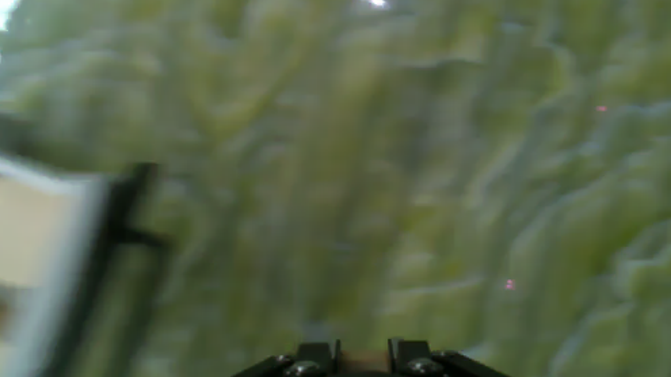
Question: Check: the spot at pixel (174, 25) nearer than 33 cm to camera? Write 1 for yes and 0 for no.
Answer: 0

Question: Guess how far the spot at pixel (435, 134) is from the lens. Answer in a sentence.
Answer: I'd say 44.5 cm.

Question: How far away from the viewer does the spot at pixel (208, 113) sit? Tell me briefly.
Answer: Around 44.2 cm.

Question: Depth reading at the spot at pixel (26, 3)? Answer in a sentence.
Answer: The spot at pixel (26, 3) sits about 44.0 cm away.

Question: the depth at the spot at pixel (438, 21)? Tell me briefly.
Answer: 44.6 cm, roughly.

